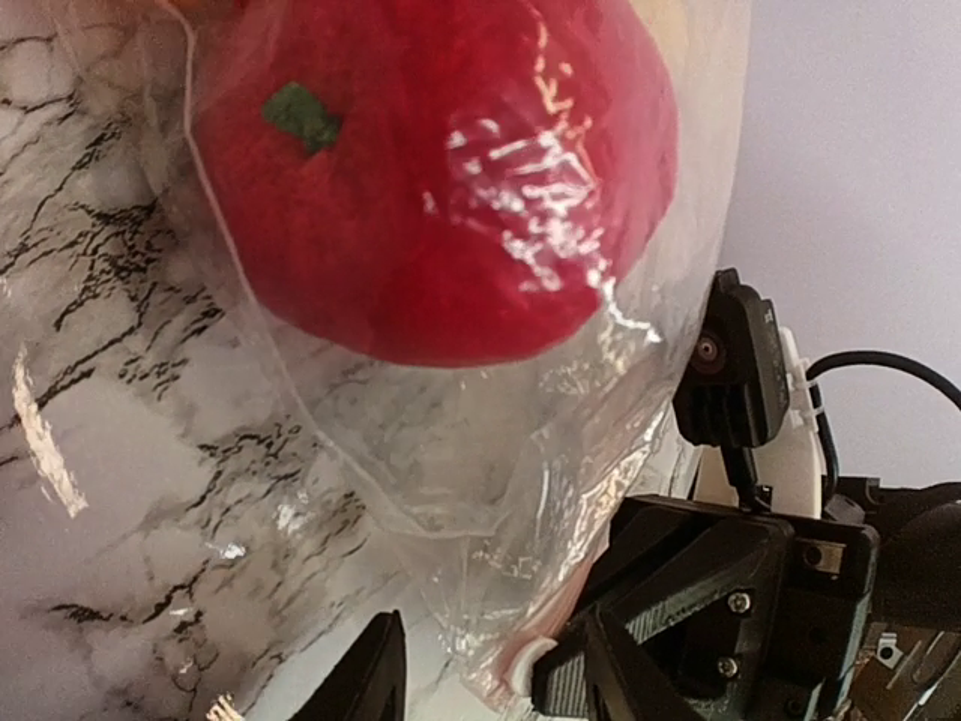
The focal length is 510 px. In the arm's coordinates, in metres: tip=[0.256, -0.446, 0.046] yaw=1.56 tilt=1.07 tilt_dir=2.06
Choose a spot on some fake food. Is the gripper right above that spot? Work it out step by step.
Fake food: pixel (436, 181)
Where the gripper would land: (367, 594)
Offset right in the image ~ -0.038 m (as if seen from straight overhead; perspective puts the point's pixel right of the landing spot)
Offset up in the image ~ 0.074 m
Image right, in the arm's axes = (cos(yaw), sin(yaw)) = (cos(1.56), sin(1.56)) = (0.011, 1.000)
Image up, in the arm's axes = (-sin(yaw), cos(yaw)) = (-1.000, 0.011)
Move = offset right * image right + offset up * image up = -0.038 * (0.011, 1.000) + 0.074 * (-1.000, 0.011) = (-0.074, -0.037) m
Goal = tip + move = (0.256, -0.446) + (-0.074, -0.037) = (0.182, -0.483) m
Distance to move = sqrt((-0.074)**2 + (-0.037)**2) = 0.083 m
Lined up (within 0.02 m)? 0.083 >= 0.02, so no
